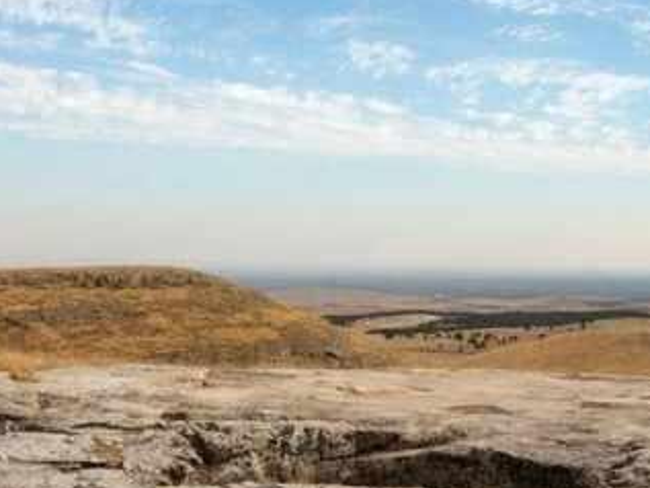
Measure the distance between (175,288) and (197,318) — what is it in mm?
4734

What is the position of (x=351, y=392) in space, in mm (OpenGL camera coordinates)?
(453, -2472, -15153)

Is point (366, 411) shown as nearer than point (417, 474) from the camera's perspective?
No

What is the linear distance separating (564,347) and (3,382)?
109 feet

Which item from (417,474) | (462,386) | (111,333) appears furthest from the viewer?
(111,333)

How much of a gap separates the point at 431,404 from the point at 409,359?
2783 centimetres

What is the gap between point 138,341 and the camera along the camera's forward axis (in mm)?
35837

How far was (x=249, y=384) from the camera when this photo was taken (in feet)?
51.7

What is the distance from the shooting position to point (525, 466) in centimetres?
1053

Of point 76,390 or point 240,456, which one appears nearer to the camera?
point 240,456

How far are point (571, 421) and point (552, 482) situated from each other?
8.24ft

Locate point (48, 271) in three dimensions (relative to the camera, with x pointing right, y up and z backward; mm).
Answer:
(-12955, -1401, -44784)

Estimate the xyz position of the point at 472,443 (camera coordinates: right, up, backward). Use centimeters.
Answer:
(182, -246, -1110)

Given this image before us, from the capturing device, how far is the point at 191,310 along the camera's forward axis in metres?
40.3

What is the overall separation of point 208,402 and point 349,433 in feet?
8.39

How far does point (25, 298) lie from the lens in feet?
130

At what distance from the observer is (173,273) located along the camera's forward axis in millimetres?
45629

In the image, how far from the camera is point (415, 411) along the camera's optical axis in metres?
13.2

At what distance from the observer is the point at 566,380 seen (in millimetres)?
17942

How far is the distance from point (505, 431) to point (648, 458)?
2009 mm

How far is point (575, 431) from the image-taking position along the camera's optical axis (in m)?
11.8

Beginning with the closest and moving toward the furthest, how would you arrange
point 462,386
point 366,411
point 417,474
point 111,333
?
point 417,474 < point 366,411 < point 462,386 < point 111,333

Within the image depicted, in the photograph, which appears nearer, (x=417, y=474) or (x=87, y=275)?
(x=417, y=474)
